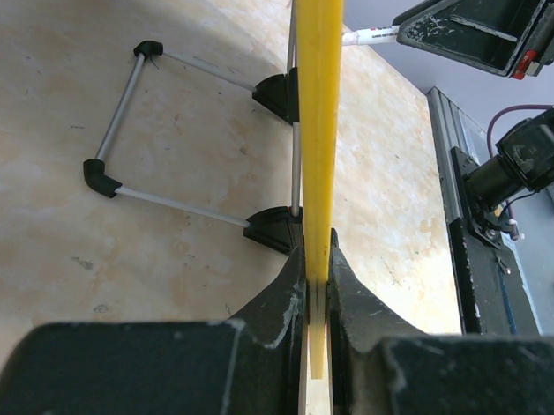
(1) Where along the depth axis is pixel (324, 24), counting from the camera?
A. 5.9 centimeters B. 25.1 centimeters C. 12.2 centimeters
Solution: A.
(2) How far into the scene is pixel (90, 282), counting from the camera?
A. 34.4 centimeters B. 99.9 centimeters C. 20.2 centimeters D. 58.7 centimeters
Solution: C.
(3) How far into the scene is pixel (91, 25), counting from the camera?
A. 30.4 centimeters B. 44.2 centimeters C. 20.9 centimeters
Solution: A.
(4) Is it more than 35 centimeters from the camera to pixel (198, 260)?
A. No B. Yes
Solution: A.
